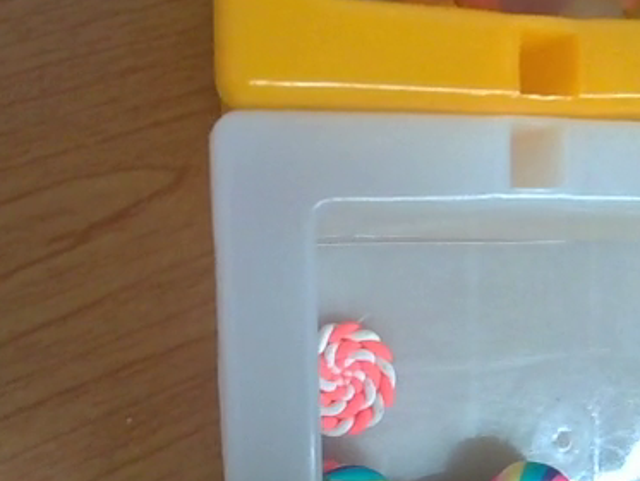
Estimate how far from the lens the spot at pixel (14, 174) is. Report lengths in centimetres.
13.3 cm
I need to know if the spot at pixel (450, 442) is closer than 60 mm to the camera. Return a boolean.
false
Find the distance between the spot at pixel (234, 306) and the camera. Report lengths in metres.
0.073 m
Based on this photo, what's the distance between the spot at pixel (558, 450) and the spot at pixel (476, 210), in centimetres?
10.4 cm
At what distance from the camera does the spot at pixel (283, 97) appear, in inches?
2.9 in
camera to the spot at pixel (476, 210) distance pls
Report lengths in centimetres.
8.7 cm
